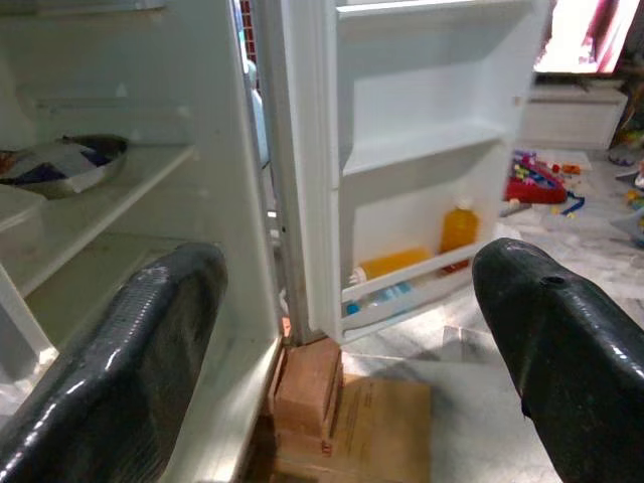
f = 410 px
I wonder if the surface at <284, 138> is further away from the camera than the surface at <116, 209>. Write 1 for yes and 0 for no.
1
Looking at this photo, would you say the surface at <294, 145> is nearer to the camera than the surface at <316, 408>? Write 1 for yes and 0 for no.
1
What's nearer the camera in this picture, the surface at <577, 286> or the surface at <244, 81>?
the surface at <577, 286>
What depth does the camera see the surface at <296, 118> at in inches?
approx. 23.4 inches
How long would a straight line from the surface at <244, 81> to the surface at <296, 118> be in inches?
approx. 3.5 inches
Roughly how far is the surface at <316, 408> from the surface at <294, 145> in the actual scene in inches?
approx. 18.8 inches
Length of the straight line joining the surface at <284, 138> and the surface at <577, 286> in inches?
approx. 22.3 inches
